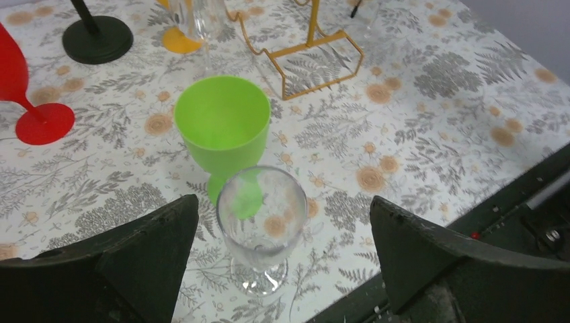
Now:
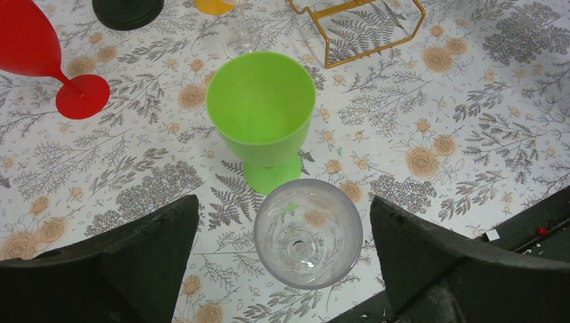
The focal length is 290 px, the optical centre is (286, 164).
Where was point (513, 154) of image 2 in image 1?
[445, 170]
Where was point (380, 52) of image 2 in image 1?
[330, 86]
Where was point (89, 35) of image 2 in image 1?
[56, 67]
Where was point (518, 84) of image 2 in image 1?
[444, 114]
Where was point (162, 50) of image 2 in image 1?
[130, 83]
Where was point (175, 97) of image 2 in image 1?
[142, 125]
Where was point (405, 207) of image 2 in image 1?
[359, 218]
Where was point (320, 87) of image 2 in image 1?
[279, 116]
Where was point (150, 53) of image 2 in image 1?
[118, 85]
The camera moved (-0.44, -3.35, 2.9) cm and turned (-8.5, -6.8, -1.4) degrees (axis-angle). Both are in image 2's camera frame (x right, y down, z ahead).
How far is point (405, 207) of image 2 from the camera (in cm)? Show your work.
Match in image 1: (359, 218)
Lens distortion: small
Corrected for the turn = (359, 218) rotated by (8.5, 6.8, 1.4) degrees = (394, 178)
Parallax in y = 178 - 207 = -29 px
Pixels from centre = 178 - 164 = 14 px
Depth = (focal length * move down - pixels from centre * move ahead) / parallax = (290 * (-3.35) - 14 * 2.9) / (-29) = (-971.5 - 40.6) / (-29) = -1012.1 / (-29) = 34.9 cm
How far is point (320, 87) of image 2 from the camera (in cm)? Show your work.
Match in image 1: (279, 116)
Lens distortion: small
Corrected for the turn = (279, 116) rotated by (8.5, 6.8, 1.4) degrees = (316, 70)
Parallax in y = 70 - 87 = -17 px
Pixels from centre = 70 - 164 = -94 px
Depth = (focal length * move down - pixels from centre * move ahead) / parallax = (290 * (-3.35) - (-94) * 2.9) / (-17) = (-971.5 - (-272.6)) / (-17) = -698.9 / (-17) = 41.1 cm
